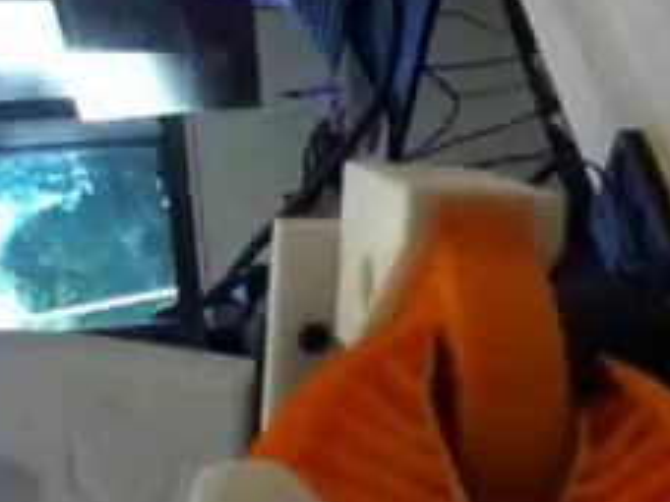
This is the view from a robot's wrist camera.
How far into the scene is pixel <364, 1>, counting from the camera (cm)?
119
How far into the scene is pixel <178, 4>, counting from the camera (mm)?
2134
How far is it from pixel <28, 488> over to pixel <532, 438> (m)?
0.18
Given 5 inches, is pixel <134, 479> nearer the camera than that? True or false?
False
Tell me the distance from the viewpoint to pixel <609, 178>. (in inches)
20
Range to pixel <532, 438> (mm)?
173
